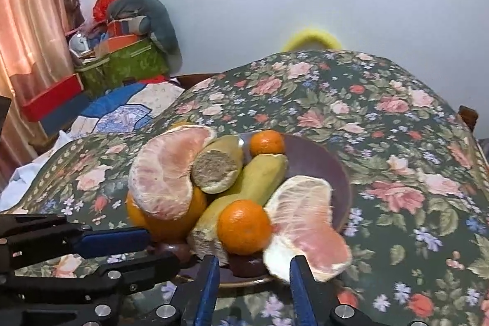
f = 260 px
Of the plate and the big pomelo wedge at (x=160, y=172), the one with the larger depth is the plate.
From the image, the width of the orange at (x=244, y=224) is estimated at 32 millimetres.
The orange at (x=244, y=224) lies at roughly 148 millimetres from the camera.
